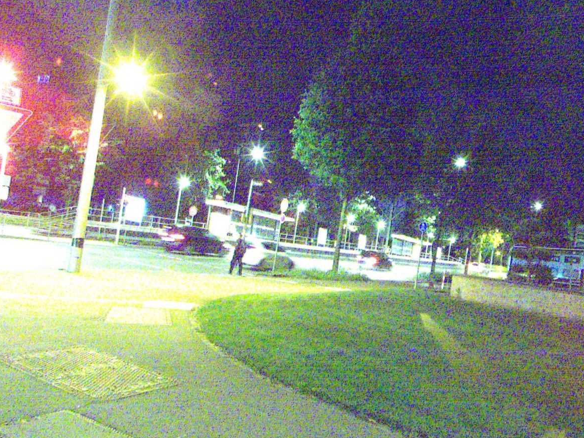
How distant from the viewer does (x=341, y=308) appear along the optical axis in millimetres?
7974

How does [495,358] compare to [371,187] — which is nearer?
[495,358]

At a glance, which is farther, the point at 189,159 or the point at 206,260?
the point at 189,159

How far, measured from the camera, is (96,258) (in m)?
20.3

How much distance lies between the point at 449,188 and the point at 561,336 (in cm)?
2964

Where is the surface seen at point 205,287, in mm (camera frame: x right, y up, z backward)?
(-2269, -1753, -13127)

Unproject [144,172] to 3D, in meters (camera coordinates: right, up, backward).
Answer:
(-19.22, 5.77, -66.53)

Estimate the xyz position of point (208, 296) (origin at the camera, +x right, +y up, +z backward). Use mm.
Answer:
(-1900, -1705, -11394)

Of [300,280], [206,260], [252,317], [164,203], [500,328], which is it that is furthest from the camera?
[164,203]

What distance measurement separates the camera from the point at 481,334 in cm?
611

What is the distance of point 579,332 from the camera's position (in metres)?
6.10

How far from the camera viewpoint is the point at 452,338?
602 centimetres

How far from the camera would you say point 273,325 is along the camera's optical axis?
7198mm

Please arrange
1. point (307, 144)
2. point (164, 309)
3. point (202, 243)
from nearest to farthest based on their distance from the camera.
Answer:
point (164, 309), point (307, 144), point (202, 243)

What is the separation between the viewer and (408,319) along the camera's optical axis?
6.80 metres

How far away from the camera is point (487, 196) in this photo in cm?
3392

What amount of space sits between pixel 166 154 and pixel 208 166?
4670 mm

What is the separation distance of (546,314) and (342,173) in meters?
17.0

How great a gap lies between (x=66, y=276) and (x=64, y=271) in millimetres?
1115

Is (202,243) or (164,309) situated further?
(202,243)

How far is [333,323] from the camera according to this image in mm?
6961

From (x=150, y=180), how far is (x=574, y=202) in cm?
6479

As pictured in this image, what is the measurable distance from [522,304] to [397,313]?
210 cm
